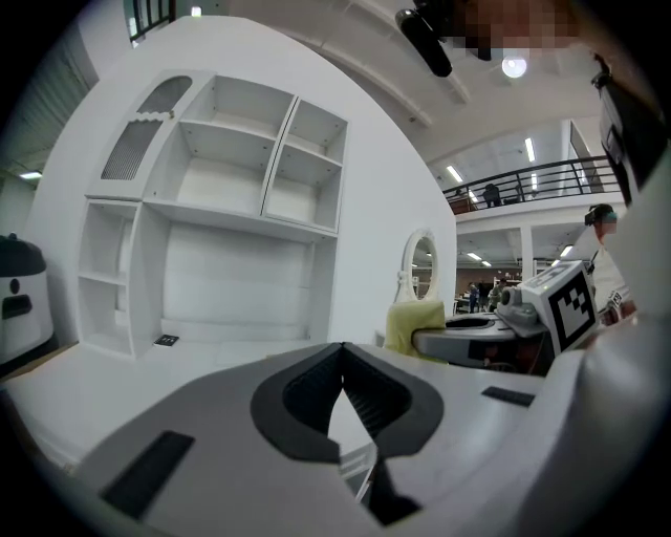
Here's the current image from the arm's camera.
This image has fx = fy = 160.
* **camera range to the surface at column 481, row 278 (m):** 5.537
* **camera range to the surface at column 255, row 279 (m):** 0.688
* **camera range to the surface at column 214, row 367 (m):** 0.391
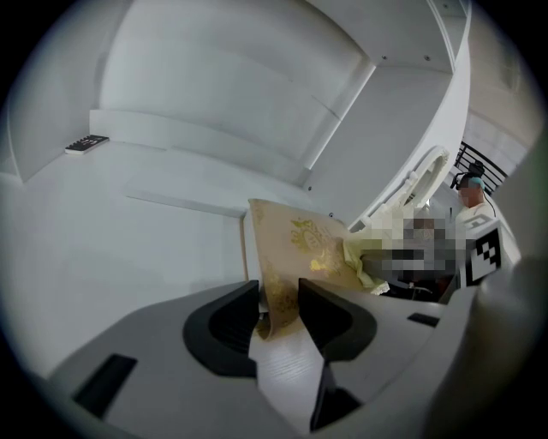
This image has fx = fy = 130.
* **camera range to the surface at column 186, row 158 (m):** 0.241
* **camera range to the surface at column 238, row 214 (m):** 0.199
* **camera range to the surface at column 247, row 140 (m):** 0.308
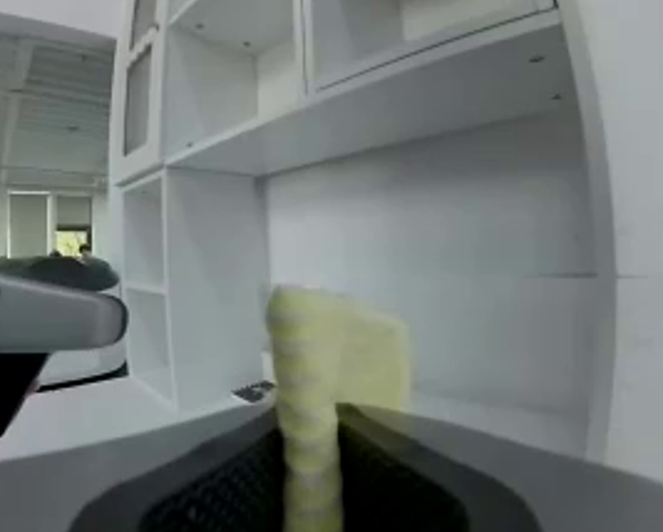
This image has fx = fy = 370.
* **camera range to the surface at column 13, row 207 (m):** 4.896
* **camera range to the surface at column 252, row 140 (m):** 0.560
* **camera range to the surface at column 192, row 142 (m):** 0.729
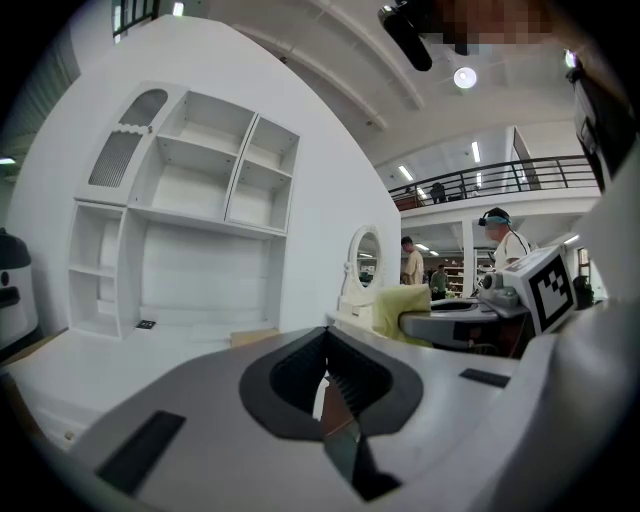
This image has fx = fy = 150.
* **camera range to the surface at column 439, row 212 (m):** 3.605
* **camera range to the surface at column 397, row 253 (m):** 2.092
* **camera range to the surface at column 249, row 282 (m):** 0.838
